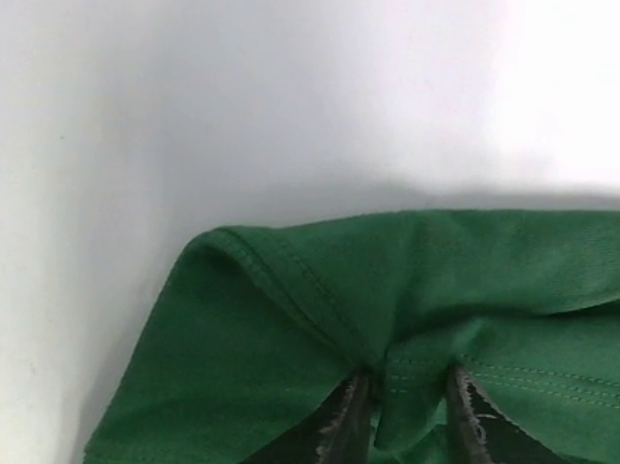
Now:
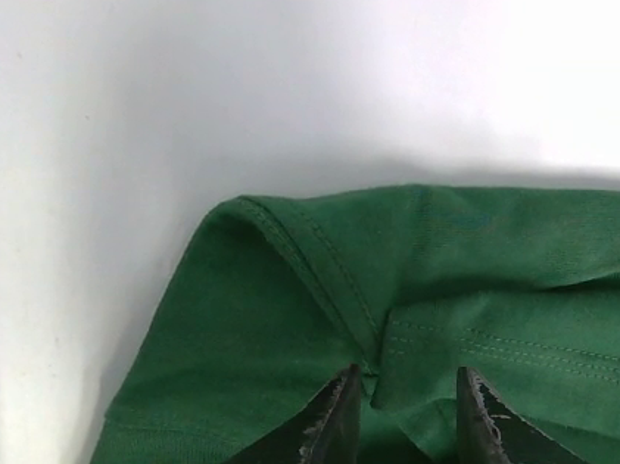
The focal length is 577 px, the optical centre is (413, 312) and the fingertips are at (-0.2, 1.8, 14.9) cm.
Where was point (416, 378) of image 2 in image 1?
[415, 411]
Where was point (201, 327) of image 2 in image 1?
[185, 358]
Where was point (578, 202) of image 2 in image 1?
[581, 225]
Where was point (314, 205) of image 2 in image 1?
[294, 234]
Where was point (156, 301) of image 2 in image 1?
[138, 330]
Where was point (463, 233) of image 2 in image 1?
[460, 260]
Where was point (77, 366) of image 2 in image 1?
[55, 398]
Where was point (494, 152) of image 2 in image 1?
[496, 172]
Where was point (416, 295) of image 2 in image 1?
[412, 328]
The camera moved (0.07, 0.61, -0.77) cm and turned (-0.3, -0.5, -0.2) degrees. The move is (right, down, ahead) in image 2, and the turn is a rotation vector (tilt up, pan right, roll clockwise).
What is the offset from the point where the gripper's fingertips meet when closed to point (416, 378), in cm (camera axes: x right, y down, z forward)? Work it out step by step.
Same point in image 1: (415, 411)
Lens distortion: small
Without the rotation = (415, 411) rotated by (0.3, 0.5, 0.2) degrees = (420, 408)
Parallax in y = 408 - 378 = 30 px
Pixels from centre = 408 - 312 = 96 px
Depth = (focal length * move down - pixels from centre * move ahead) / parallax = (577 * 0.61 - 96 * (-0.77)) / 30 = (351.97 - (-73.92)) / 30 = 425.89 / 30 = 14.2 cm
Right of the camera = (x - centre x) * depth / focal length = (416 - 413) * 14.2 / 577 = 0.1 cm
Down from the camera = (y - centre y) * depth / focal length = (378 - 312) * 14.2 / 577 = 1.6 cm
Offset = (right, down, depth) - fingertips = (0.1, 1.6, 14.2) - (-0.2, 1.8, 14.9) = (0.3, -0.2, -0.7) cm
Is that point where the fingertips would close? yes
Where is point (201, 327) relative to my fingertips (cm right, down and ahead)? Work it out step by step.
Same point in image 1: (185, 358)
Lens distortion: small
Without the rotation = (185, 358) rotated by (0.3, 0.5, 0.2) degrees = (191, 354)
Parallax in y = 354 - 327 = 27 px
Pixels from centre = 354 - 312 = 42 px
Depth = (focal length * move down - pixels from centre * move ahead) / parallax = (577 * 0.61 - 42 * (-0.77)) / 27 = (351.97 - (-32.34)) / 27 = 384.31 / 27 = 14.2 cm
Right of the camera = (x - centre x) * depth / focal length = (201 - 413) * 14.2 / 577 = -5.2 cm
Down from the camera = (y - centre y) * depth / focal length = (327 - 312) * 14.2 / 577 = 0.4 cm
Offset = (right, down, depth) - fingertips = (-5.2, 0.4, 14.2) - (-0.2, 1.8, 14.9) = (-5.0, -1.4, -0.7) cm
Is that point where the fingertips would close? no
